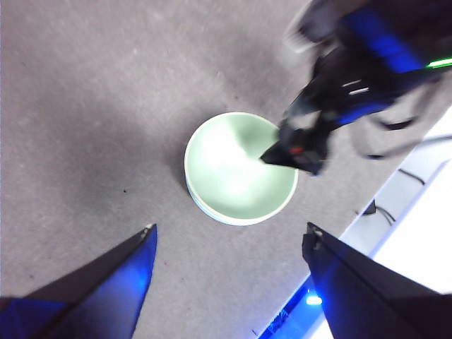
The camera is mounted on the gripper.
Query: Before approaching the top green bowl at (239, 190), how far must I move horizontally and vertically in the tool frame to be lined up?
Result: 11 mm right, 115 mm down
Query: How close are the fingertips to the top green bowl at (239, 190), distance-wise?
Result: 324 mm
